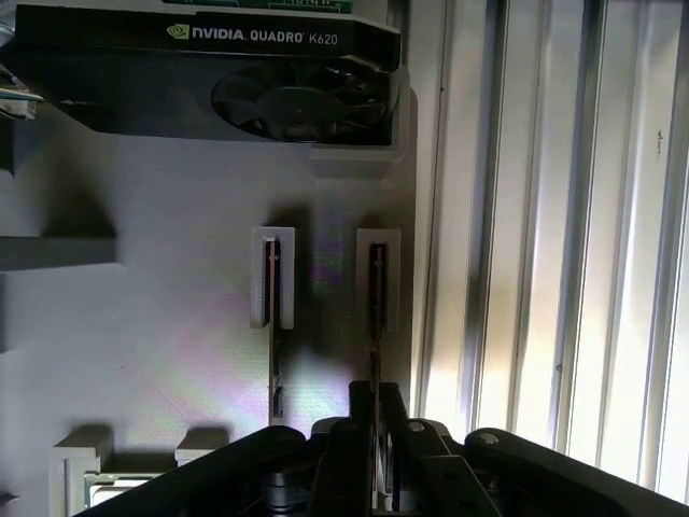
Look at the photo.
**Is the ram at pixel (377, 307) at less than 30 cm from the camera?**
yes

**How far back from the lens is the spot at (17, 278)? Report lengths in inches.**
6.4 in

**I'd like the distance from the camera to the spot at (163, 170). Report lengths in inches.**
6.4 in

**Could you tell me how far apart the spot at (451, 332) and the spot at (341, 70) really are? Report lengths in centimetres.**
11.5 cm

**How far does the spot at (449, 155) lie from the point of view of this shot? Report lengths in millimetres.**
169 mm

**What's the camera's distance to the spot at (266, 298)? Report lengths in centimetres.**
14.4 cm

